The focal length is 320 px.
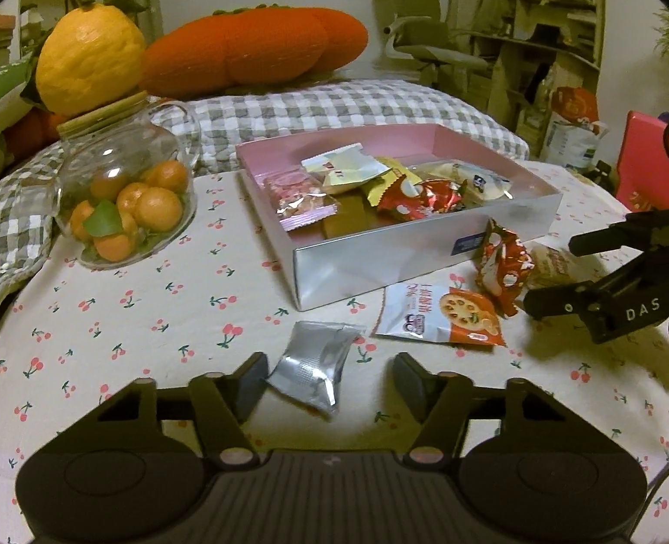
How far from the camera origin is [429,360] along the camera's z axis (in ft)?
0.542

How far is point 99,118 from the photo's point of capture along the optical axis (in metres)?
0.168

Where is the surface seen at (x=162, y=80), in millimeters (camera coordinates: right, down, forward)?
(-220, -251, 320)

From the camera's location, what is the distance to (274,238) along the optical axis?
202 mm

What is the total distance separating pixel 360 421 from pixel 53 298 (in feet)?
0.837

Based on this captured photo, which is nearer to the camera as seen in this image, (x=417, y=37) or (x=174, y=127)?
(x=174, y=127)

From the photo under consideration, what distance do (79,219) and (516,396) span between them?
31.6 centimetres

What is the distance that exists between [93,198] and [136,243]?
0.060 meters

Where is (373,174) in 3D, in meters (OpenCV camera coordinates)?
(0.032, -0.080, 0.255)

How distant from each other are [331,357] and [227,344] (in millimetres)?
61

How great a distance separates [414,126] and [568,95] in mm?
1582

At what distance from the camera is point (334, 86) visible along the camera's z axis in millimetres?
420

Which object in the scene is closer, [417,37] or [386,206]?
[386,206]

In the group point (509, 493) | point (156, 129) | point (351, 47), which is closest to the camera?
point (509, 493)

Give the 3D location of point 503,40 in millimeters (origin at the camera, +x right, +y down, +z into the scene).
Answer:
(1197, -1649, 1602)

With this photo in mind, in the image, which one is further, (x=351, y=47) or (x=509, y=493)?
(x=351, y=47)

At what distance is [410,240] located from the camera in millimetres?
188

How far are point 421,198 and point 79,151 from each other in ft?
0.882

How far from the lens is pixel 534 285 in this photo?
7.80 inches

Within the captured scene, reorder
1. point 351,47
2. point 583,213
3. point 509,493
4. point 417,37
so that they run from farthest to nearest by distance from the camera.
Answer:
point 417,37
point 351,47
point 583,213
point 509,493

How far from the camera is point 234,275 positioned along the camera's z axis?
0.709 ft

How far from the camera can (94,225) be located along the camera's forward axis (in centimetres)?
19.4

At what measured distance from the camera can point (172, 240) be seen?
9.76 inches
